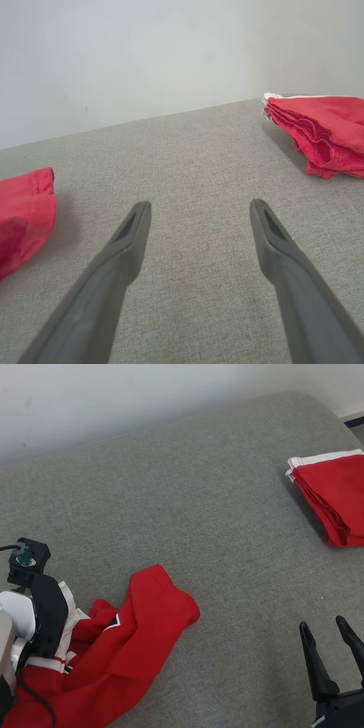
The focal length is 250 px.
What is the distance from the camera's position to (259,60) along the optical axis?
1.945 feet

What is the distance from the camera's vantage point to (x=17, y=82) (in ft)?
1.91

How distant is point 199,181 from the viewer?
0.27 metres

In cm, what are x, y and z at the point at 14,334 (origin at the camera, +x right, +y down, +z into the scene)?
(-11.8, 10.7, 17.3)

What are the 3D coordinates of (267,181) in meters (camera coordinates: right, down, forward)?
(0.088, -0.001, 0.249)

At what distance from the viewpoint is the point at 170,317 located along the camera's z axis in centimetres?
16.4

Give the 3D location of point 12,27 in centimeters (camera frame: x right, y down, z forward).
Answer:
(-33.3, -30.5, 52.9)

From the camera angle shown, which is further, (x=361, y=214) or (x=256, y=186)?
(x=256, y=186)

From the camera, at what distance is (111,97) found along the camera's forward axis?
612mm

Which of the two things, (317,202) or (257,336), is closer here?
(257,336)

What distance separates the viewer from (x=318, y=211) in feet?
0.68

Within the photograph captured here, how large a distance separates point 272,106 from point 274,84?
1.240 feet

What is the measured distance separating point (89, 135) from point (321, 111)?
0.35 m

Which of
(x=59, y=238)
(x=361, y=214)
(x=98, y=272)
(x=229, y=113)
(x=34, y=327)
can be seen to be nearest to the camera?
(x=98, y=272)

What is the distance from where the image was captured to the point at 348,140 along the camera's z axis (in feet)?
0.68

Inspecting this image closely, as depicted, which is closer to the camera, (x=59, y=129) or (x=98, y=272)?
(x=98, y=272)

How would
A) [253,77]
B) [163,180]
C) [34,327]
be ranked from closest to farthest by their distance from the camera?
1. [34,327]
2. [163,180]
3. [253,77]

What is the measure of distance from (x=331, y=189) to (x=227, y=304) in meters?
0.15

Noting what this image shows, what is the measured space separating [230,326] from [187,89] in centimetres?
56.2

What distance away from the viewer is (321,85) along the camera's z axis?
631 millimetres

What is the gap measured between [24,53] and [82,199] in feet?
1.50

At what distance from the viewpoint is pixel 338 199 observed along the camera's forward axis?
0.21 m

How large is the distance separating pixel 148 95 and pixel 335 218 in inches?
20.65
